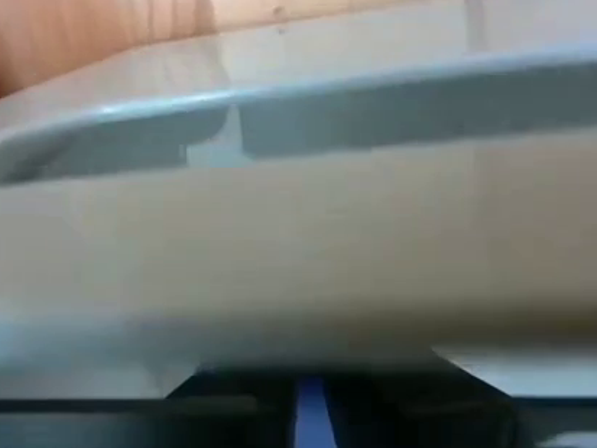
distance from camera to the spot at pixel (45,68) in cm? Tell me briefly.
9.4 cm from the camera.
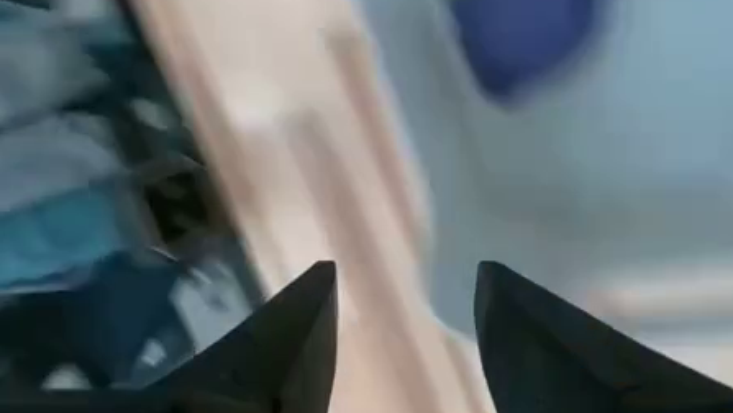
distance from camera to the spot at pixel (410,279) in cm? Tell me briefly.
26.3 cm from the camera.
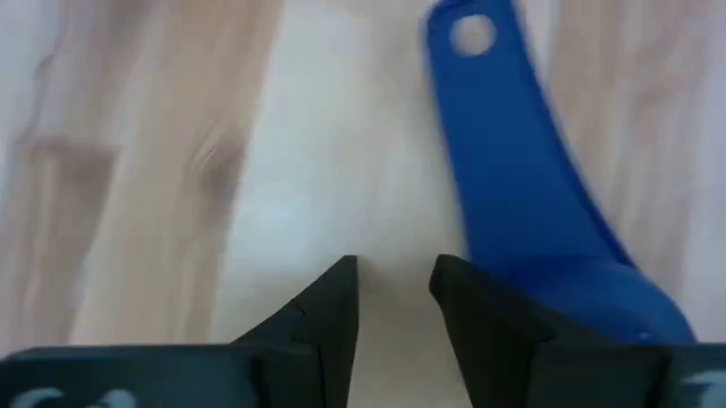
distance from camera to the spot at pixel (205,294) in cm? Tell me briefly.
10.0 cm from the camera.
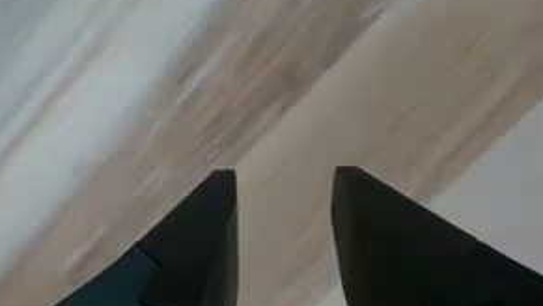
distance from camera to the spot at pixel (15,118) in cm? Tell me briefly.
16.9 cm from the camera.
